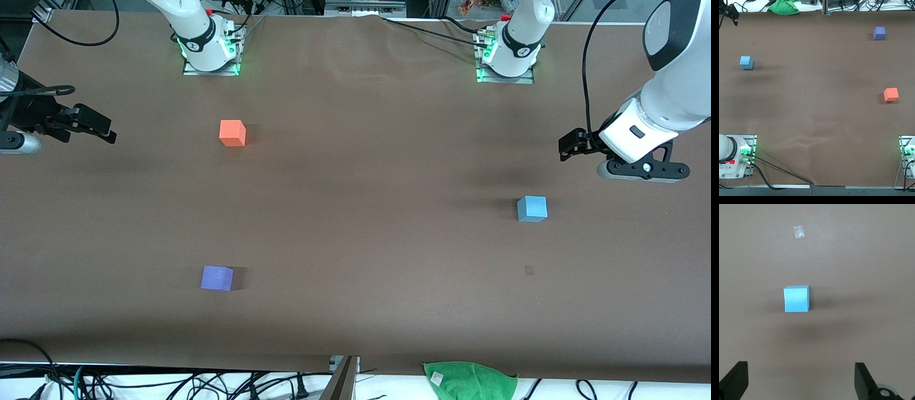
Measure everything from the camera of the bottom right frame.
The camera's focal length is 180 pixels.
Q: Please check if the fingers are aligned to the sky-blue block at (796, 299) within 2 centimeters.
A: no
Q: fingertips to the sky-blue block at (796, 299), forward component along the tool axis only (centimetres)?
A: 29.6 centimeters
